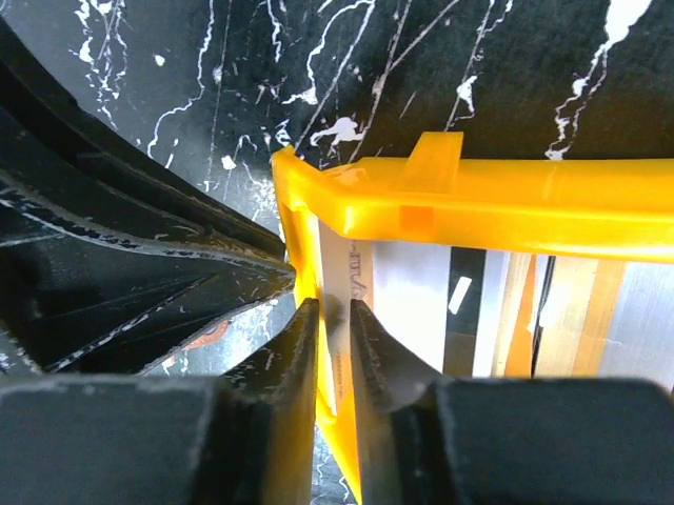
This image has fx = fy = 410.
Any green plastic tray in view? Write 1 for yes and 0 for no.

0

